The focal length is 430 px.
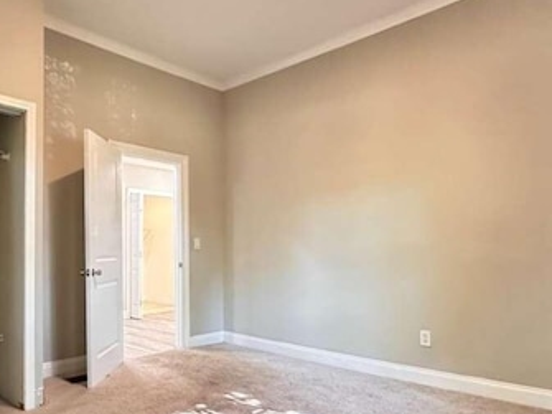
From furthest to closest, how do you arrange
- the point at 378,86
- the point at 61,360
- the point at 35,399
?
1. the point at 378,86
2. the point at 61,360
3. the point at 35,399

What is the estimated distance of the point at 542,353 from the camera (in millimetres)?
3183

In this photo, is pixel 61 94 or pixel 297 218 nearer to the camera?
pixel 61 94

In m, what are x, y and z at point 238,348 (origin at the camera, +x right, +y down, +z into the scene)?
(-0.45, 1.61, 4.68)

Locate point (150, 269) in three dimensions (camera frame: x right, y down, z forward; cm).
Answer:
(-274, 138, 891)

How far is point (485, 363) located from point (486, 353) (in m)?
0.08

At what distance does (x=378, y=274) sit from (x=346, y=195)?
2.60 ft

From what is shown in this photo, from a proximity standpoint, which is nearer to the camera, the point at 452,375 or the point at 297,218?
the point at 452,375

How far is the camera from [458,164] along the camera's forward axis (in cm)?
364

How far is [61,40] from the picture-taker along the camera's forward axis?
3.73m

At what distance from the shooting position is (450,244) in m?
3.62

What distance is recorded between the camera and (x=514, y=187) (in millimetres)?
3398

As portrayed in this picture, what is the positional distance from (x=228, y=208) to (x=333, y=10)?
2345mm

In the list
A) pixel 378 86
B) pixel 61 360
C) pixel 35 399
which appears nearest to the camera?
pixel 35 399

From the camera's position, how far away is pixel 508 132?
346 centimetres

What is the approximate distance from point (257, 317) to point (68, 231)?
7.42ft

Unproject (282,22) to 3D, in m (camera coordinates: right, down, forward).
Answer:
(0.01, -1.57, 4.01)

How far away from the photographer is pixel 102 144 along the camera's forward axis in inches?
140

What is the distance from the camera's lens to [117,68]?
4213mm

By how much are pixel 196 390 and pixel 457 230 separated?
2371 millimetres

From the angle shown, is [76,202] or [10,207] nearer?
[10,207]

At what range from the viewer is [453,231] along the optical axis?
142 inches

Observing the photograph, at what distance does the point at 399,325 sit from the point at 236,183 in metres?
2.41
